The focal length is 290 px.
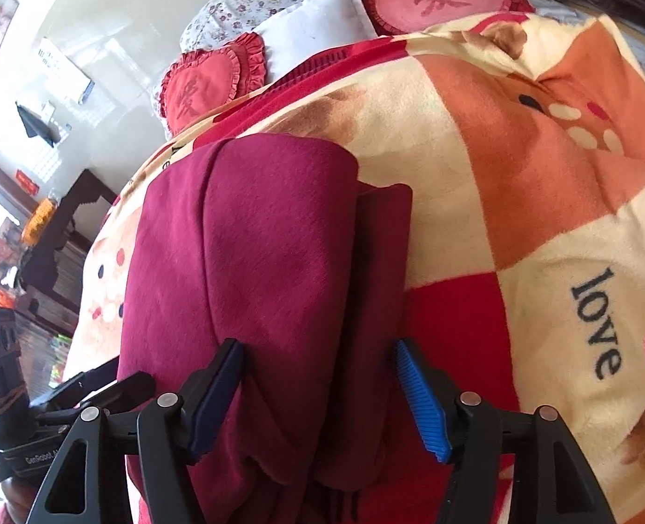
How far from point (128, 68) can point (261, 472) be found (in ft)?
5.19

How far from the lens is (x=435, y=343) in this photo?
12.4 cm

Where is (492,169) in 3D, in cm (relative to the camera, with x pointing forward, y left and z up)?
(14.5, -10.2, 5.6)

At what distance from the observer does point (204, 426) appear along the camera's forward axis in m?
0.07

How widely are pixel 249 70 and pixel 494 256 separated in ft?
2.27

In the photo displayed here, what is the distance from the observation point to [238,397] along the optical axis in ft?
0.34

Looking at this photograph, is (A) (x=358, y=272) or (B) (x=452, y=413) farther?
(A) (x=358, y=272)

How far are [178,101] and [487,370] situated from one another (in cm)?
92.6

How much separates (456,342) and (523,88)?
0.28 m

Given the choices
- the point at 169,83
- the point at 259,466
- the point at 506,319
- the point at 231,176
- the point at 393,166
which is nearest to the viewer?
the point at 259,466

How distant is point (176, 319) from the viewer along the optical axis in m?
0.14

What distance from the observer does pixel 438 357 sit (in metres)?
0.12

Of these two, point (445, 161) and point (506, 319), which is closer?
point (506, 319)

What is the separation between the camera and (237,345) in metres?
0.11

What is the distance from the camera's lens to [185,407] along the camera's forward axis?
69 millimetres

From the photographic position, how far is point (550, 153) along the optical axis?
12.6cm

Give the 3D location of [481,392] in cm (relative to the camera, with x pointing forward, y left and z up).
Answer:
(10.8, -7.4, -6.0)

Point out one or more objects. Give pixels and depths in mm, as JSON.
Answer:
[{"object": "garment", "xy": [265, 258], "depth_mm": 126}]
